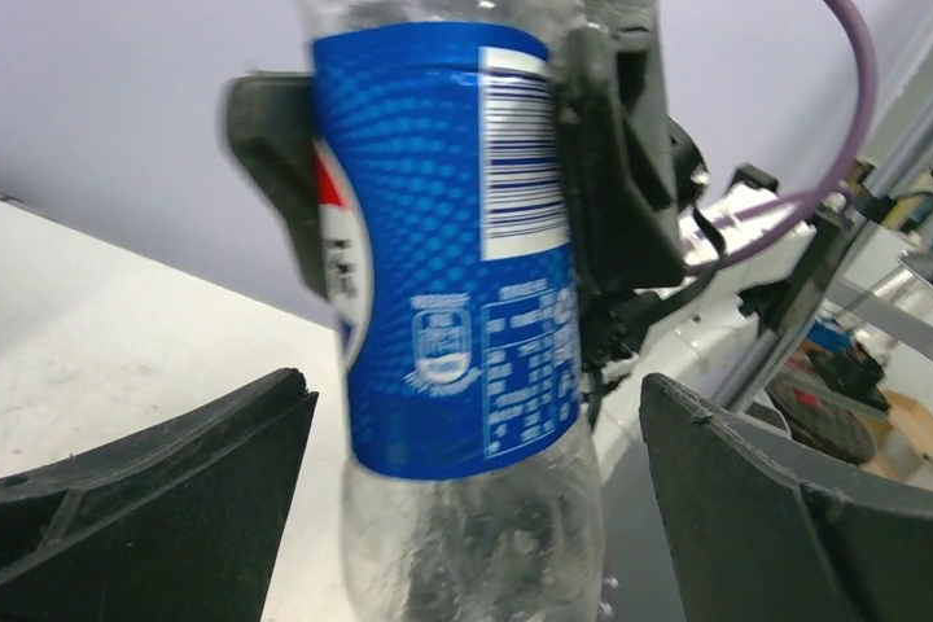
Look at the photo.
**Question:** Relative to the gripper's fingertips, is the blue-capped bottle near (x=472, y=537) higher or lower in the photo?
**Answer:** lower

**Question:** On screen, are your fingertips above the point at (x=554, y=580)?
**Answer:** yes

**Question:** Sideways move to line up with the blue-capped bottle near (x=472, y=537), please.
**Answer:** right by 0.2cm

